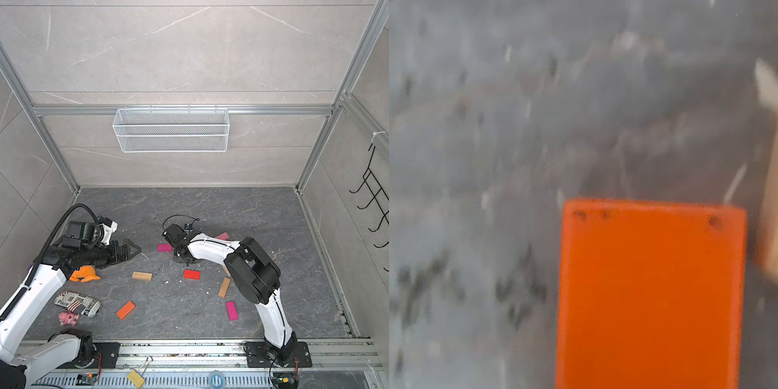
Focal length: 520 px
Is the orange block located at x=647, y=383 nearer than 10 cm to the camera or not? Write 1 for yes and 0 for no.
1
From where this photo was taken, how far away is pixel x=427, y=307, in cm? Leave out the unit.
9.9
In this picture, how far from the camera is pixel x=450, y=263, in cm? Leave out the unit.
9.9
